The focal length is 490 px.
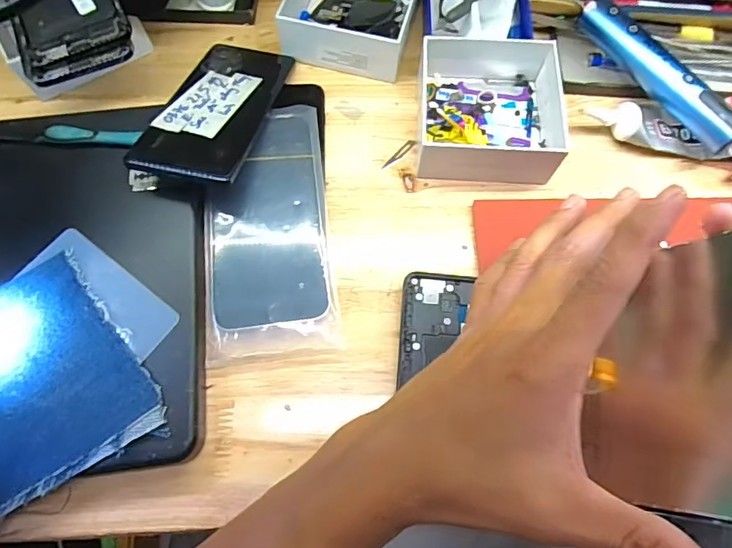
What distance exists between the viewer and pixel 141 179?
346mm

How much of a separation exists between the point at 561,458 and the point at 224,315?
0.713 ft

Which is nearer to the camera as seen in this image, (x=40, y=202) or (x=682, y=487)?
(x=682, y=487)

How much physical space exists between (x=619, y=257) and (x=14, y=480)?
1.083 feet

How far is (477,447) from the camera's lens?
0.205 m

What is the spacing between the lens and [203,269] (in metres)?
0.334

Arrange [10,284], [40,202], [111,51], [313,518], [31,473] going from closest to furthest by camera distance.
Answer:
[313,518], [31,473], [10,284], [111,51], [40,202]

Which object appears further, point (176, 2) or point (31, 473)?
point (176, 2)

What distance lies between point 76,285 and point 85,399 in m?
0.073

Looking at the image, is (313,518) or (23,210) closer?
(313,518)

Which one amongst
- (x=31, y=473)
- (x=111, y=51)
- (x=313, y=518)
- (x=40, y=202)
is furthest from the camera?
(x=40, y=202)

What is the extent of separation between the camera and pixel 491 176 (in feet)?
1.241

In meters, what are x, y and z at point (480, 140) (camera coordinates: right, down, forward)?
(0.086, -0.101, 0.362)

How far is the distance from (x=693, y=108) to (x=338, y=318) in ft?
0.996

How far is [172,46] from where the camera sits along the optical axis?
413mm

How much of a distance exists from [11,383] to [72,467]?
0.212 ft

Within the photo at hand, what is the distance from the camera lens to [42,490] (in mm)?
282

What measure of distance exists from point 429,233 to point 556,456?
196 mm

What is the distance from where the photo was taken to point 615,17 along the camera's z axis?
1.220 feet

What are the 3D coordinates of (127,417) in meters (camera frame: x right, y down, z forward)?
(-0.140, 0.083, 0.294)

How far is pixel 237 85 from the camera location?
0.370m

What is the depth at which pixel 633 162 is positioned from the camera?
0.391m

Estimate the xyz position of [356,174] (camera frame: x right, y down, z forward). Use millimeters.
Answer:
(-8, -78, 377)
